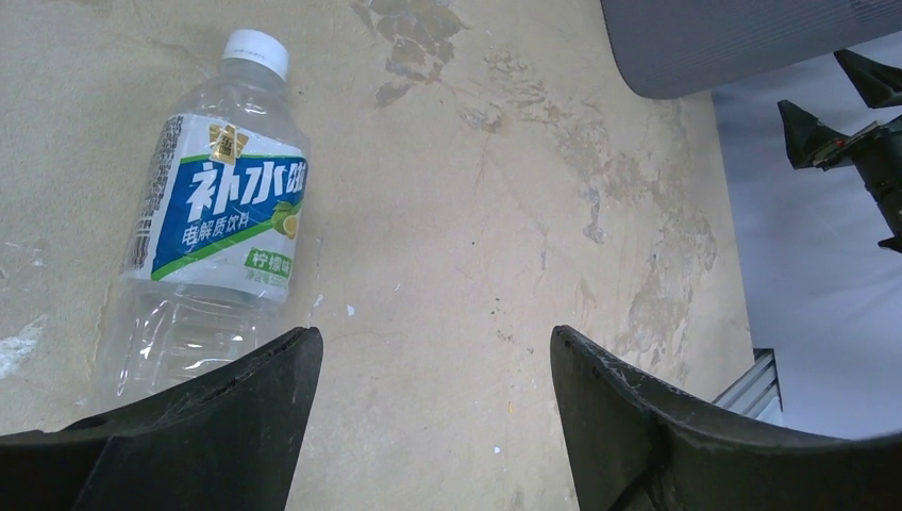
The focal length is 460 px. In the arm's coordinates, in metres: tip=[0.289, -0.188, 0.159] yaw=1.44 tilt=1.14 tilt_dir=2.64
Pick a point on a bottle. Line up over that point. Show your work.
Bottle: at (201, 286)
Going straight down, the gripper lands at: (285, 335)
Gap right in the image ≈ -0.056 m
Gap up in the image ≈ 0.019 m
Image right, in the arm's axes = (cos(yaw), sin(yaw)) = (cos(1.44), sin(1.44)) = (0.130, 0.991)
Image up, in the arm's axes = (-sin(yaw), cos(yaw)) = (-0.991, 0.130)
Move = gap right * image right + gap up * image up = -0.056 * (0.130, 0.991) + 0.019 * (-0.991, 0.130) = (-0.026, -0.053) m
New position = tip + move = (0.289, -0.188) + (-0.026, -0.053) = (0.263, -0.241) m
Distance to move = sqrt((-0.026)^2 + (-0.053)^2) = 0.059 m
Already lined up (within 0.02 m)? 0.059 >= 0.02, so no
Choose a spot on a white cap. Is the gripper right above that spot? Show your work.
White cap: at (252, 45)
Going straight down, the gripper lands at: (285, 335)
Gap right in the image ≈ -0.043 m
Gap up in the image ≈ 0.140 m
Image right, in the arm's axes = (cos(yaw), sin(yaw)) = (cos(1.44), sin(1.44)) = (0.130, 0.991)
Image up, in the arm's axes = (-sin(yaw), cos(yaw)) = (-0.991, 0.130)
Move = gap right * image right + gap up * image up = -0.043 * (0.130, 0.991) + 0.140 * (-0.991, 0.130) = (-0.144, -0.024) m
New position = tip + move = (0.289, -0.188) + (-0.144, -0.024) = (0.145, -0.212) m
Distance to move = sqrt((-0.144)^2 + (-0.024)^2) = 0.146 m
Lined up (within 0.02 m)? 0.146 >= 0.02, so no
